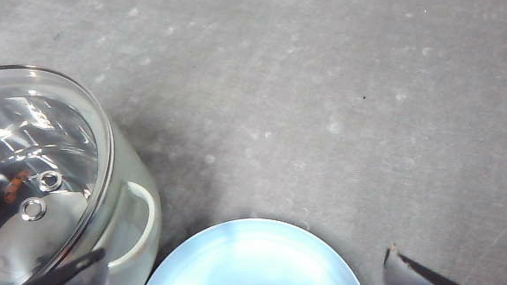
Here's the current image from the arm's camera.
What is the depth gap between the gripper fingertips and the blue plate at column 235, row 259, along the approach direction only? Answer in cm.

20.7 cm

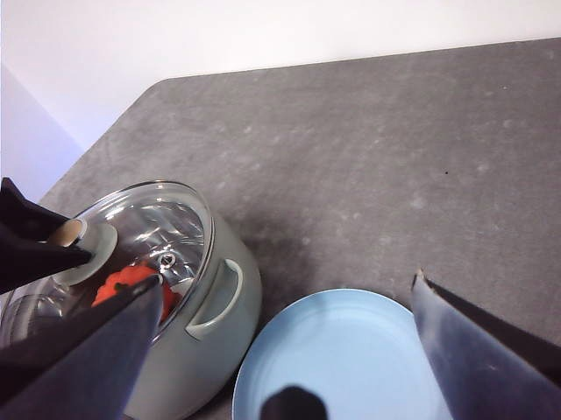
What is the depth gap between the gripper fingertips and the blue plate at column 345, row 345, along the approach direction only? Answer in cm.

20.5 cm

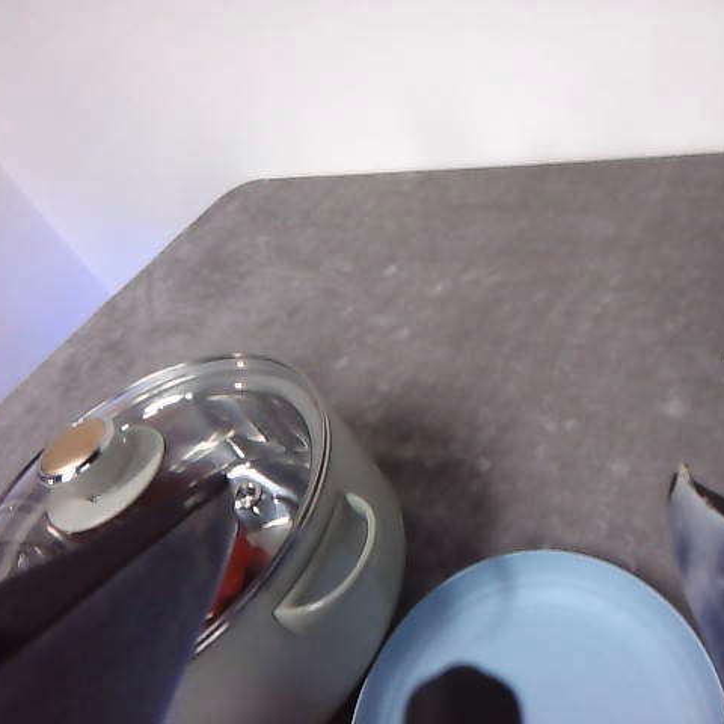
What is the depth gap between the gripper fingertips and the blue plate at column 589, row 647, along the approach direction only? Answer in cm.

18.8 cm

